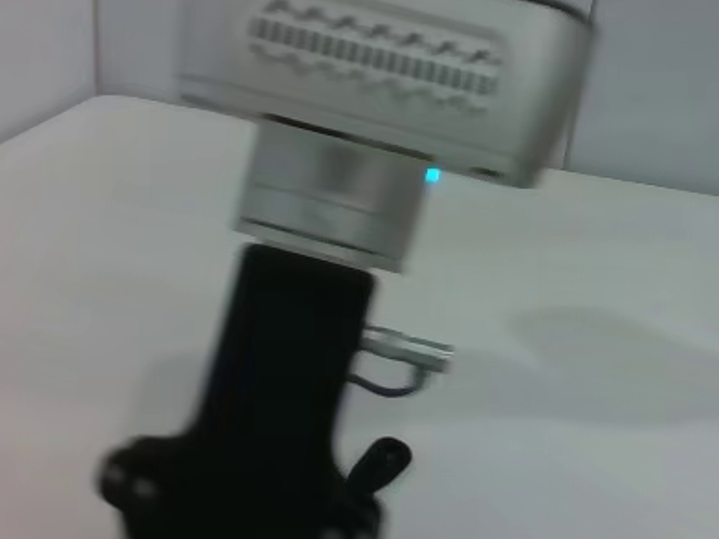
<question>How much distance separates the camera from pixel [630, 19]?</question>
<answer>about 32 in</answer>
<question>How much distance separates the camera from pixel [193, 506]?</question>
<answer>about 12 in</answer>
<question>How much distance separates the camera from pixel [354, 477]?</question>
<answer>about 18 in</answer>
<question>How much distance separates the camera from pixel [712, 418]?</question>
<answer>about 22 in</answer>
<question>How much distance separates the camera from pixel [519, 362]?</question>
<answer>about 23 in</answer>
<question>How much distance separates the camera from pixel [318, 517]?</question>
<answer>about 12 in</answer>
